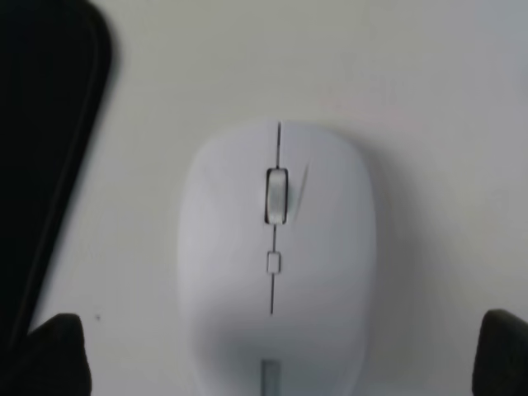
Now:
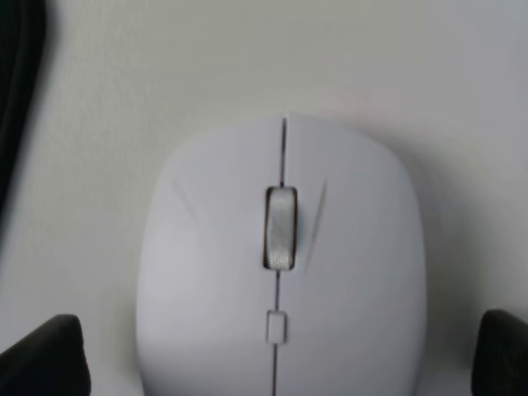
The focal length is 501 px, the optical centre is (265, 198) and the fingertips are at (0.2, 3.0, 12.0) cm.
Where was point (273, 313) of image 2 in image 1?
[271, 253]
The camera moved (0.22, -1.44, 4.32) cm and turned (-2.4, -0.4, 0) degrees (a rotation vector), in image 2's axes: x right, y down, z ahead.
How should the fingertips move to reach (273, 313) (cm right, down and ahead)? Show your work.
In image 1: (271, 253)
Lens distortion: small
With the camera's turn undone = (271, 253) rotated by (2.4, 0.4, 0) degrees = (274, 232)
Shift in y = 232 - 313 = -81 px
Pixels from centre = 232 - 198 = 34 px
Depth = (focal length · move down - pixels from centre · move ahead) / shift = (501 · (-1.44) - 34 · 4.32) / (-81) = (-721.44 - 146.88) / (-81) = -868.32 / (-81) = 10.7 cm
Right of the camera = (x - centre x) · depth / focal length = (273 - 265) · 10.7 / 501 = 0.2 cm
Down from the camera = (y - centre y) · depth / focal length = (313 - 198) · 10.7 / 501 = 2.5 cm
Offset = (right, down, depth) - fingertips = (0.2, 2.5, 10.7) - (0.2, 3.0, 12.0) = (0.0, -0.5, -1.3) cm
Is that point where the fingertips would close? maybe
